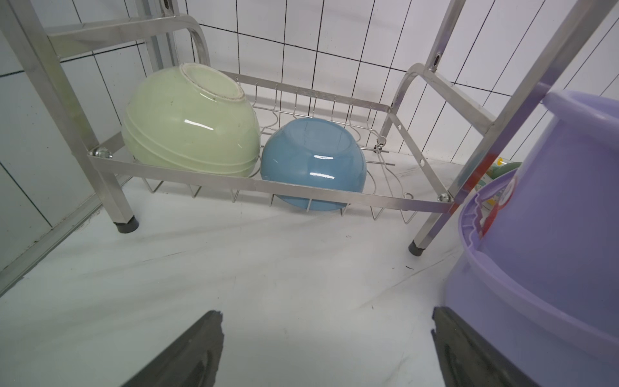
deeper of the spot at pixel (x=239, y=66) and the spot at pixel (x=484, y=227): spot at pixel (x=239, y=66)
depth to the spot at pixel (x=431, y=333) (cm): 18.8
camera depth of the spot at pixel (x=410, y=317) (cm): 19.5
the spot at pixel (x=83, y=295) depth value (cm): 16.0
